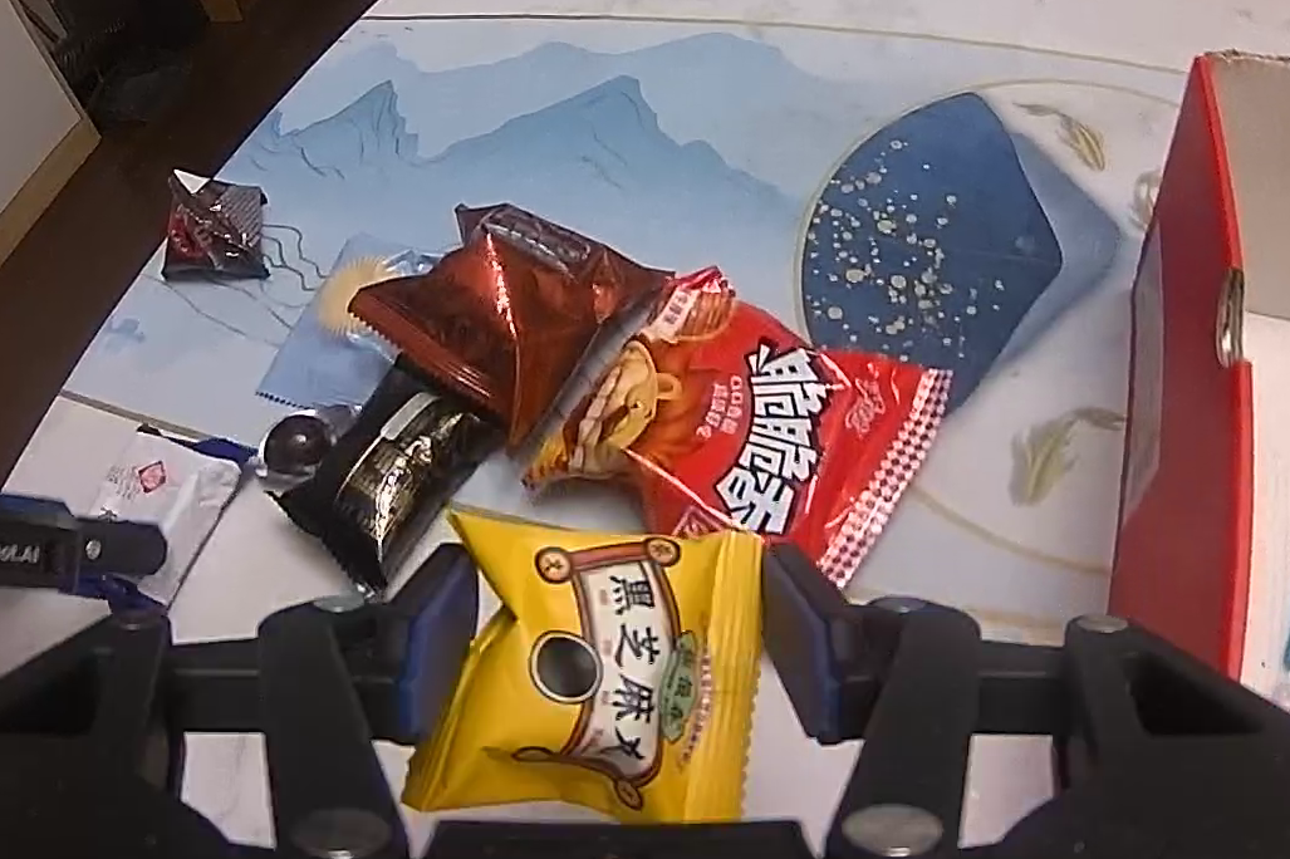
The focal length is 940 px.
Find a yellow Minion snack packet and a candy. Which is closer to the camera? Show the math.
Yellow Minion snack packet: at (609, 683), depth ≈ 12.5 cm
Candy: at (735, 422), depth ≈ 28.3 cm
Compare the depths: 12.5 < 28.3
Answer: yellow Minion snack packet
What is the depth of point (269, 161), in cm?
46.1
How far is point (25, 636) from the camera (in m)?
0.304
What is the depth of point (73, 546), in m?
0.229
